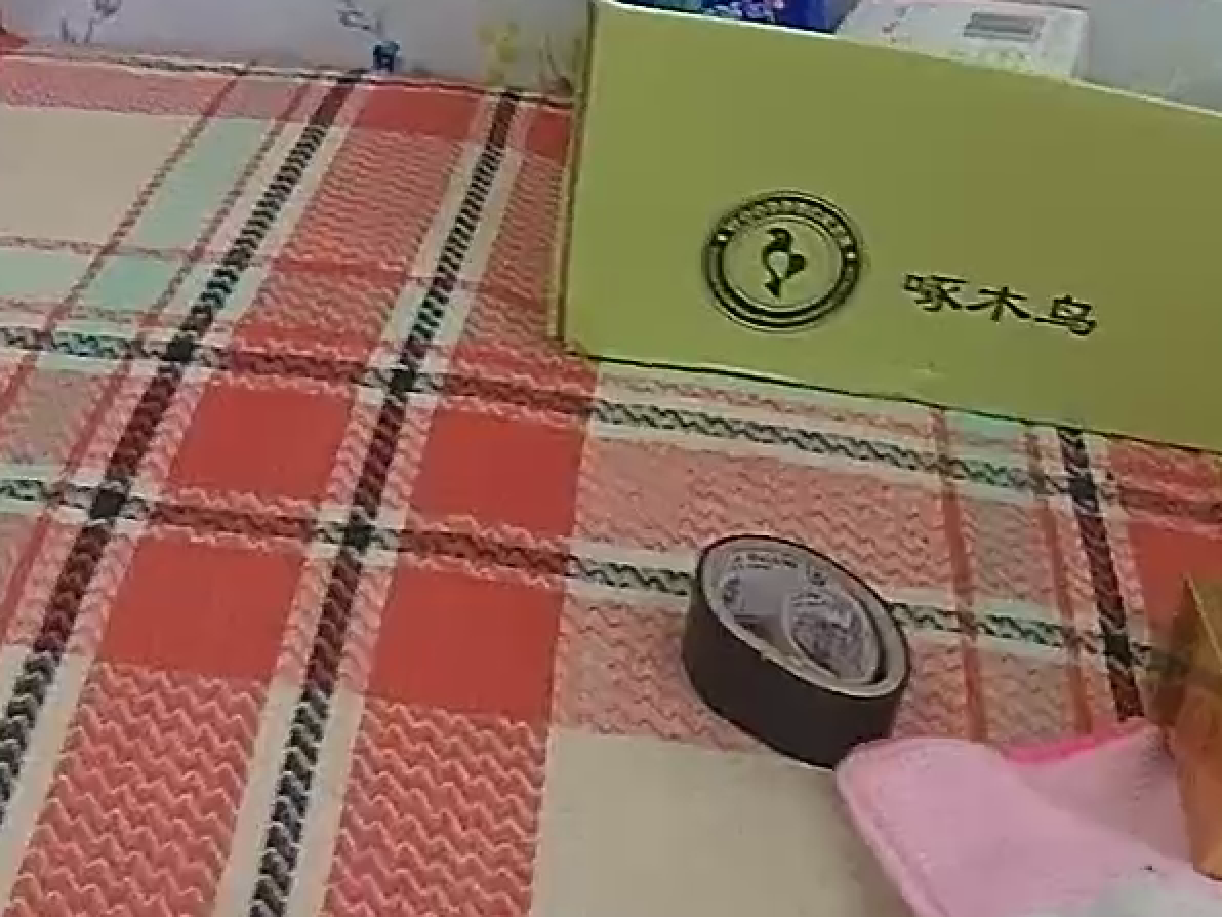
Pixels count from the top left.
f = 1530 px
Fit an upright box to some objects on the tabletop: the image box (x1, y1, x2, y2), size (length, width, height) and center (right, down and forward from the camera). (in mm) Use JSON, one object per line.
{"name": "black tape roll", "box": [683, 535, 908, 765], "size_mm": [44, 30, 18], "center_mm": [33, 35, 272]}

